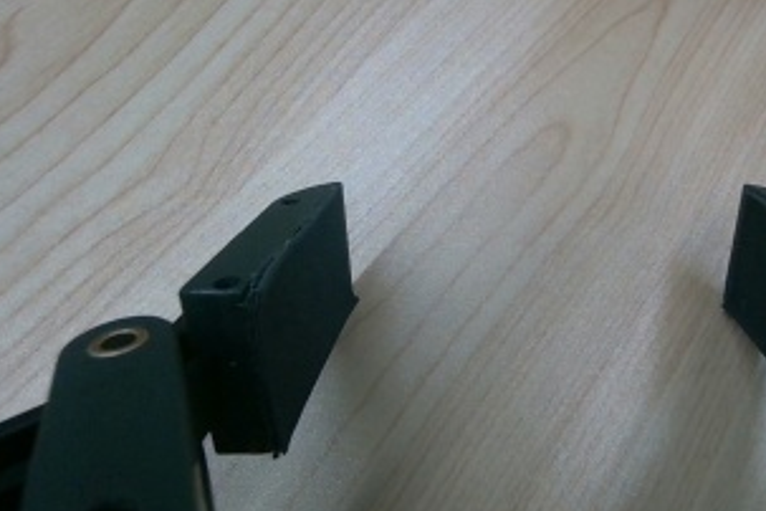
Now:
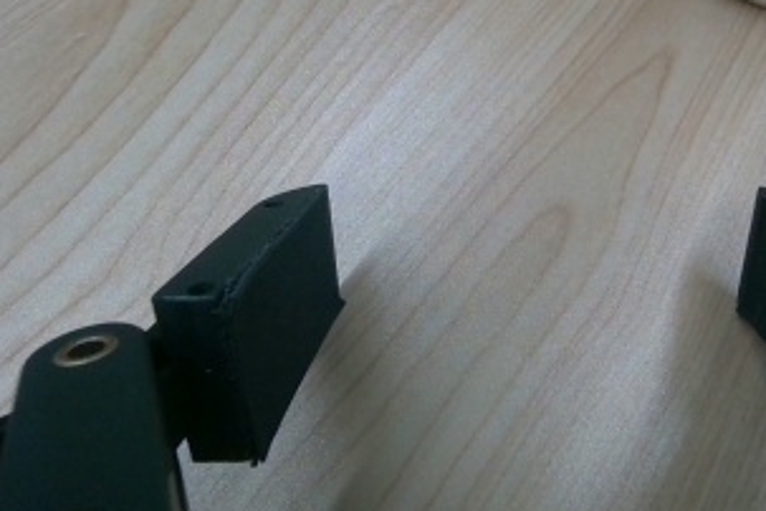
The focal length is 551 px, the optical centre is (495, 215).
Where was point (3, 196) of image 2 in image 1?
[60, 104]
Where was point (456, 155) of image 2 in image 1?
[468, 78]
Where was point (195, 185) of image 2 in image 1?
[231, 99]
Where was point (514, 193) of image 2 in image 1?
[520, 111]
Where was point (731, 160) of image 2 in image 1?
[720, 89]
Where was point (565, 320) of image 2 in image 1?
[562, 218]
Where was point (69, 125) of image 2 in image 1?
[118, 46]
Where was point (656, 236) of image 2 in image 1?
[648, 151]
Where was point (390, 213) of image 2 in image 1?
[407, 126]
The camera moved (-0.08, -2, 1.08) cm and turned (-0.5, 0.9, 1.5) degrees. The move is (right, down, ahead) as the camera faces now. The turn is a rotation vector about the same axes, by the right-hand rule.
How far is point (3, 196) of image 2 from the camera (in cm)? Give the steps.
Same point in image 1: (60, 104)
Lens distortion: small
Without the rotation = (60, 104) rotated by (0.5, -0.9, -1.5) degrees = (42, 109)
Disparity in y = 109 − 196 = -87 px
Pixels from centre = 109 − 215 = -106 px
Depth = (focal length × move down − pixels from centre × move ahead) ÷ disparity = (551 × (-2) − (-106) × 1.08) ÷ (-87) = (-1102 − (-114.48)) ÷ (-87) = -987.52 ÷ (-87) = 11.4 cm
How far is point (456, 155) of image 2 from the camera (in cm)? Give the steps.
Same point in image 1: (468, 78)
Lens distortion: small
Without the rotation = (468, 78) rotated by (0.5, -0.9, -1.5) degrees = (456, 74)
Disparity in y = 74 − 155 = -81 px
Pixels from centre = 74 − 215 = -141 px
Depth = (focal length × move down − pixels from centre × move ahead) ÷ disparity = (551 × (-2) − (-141) × 1.08) ÷ (-81) = (-1102 − (-152.28)) ÷ (-81) = -949.72 ÷ (-81) = 11.7 cm
